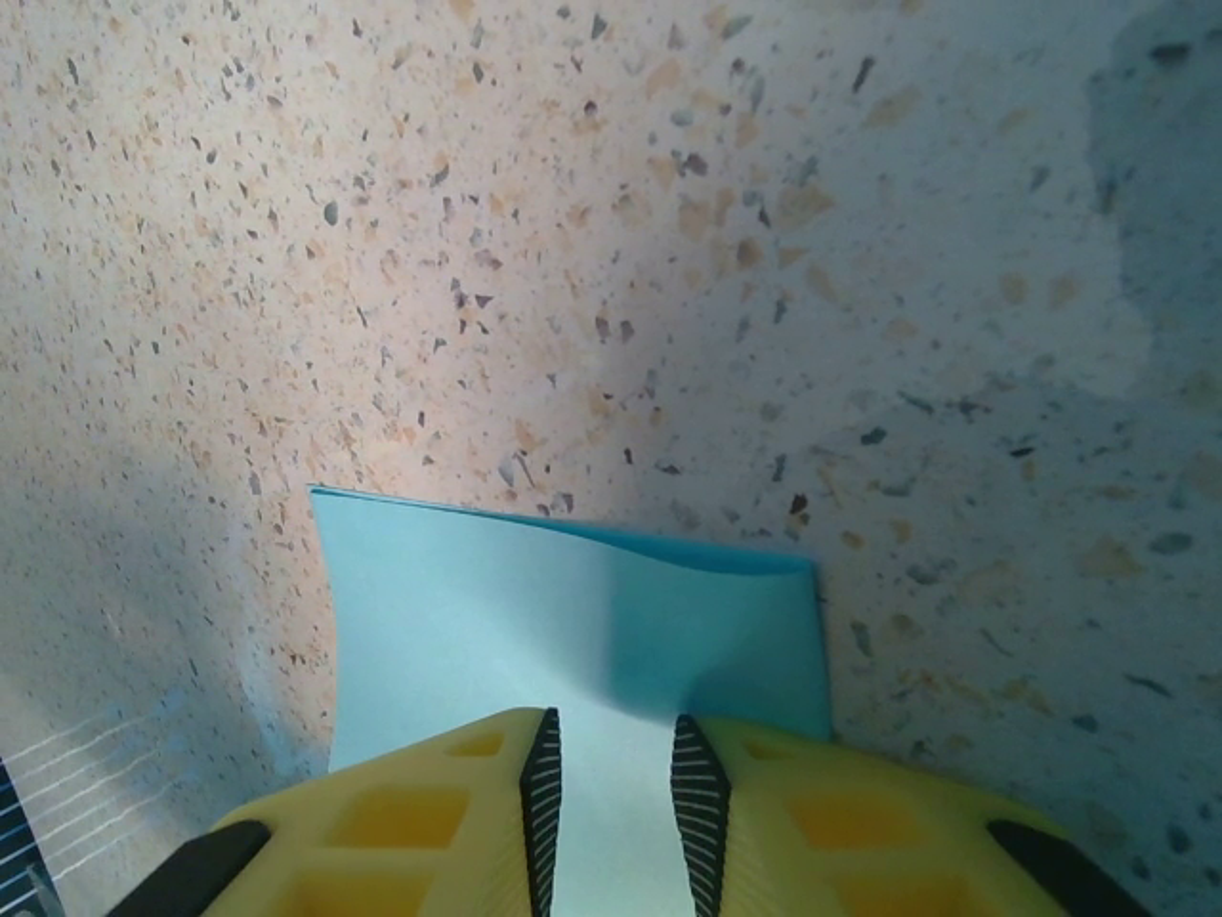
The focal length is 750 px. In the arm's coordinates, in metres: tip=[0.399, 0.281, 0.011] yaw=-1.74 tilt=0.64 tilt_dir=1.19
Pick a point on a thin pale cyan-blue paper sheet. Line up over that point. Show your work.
Thin pale cyan-blue paper sheet: pixel (472, 616)
Where the gripper would land: (644, 725)
Offset right in the image ≈ -0.031 m
Offset up in the image ≈ 0.006 m
Image right, in the arm's axes = (cos(yaw), sin(yaw)) = (cos(-1.74), sin(-1.74)) = (-0.168, -0.986)
Image up, in the arm's axes = (-sin(yaw), cos(yaw)) = (0.986, -0.168)
Move = offset right × image right + offset up × image up = -0.031 × (-0.168, -0.986) + 0.006 × (0.986, -0.168) = (0.011, 0.030) m
Goal = tip + move = (0.399, 0.281) + (0.011, 0.030) = (0.410, 0.311) m
Length of the move = √(0.011² + 0.030²) = 0.032 m
Lined up before moving (within 0.02 m)? 0.032 ≥ 0.02, so no
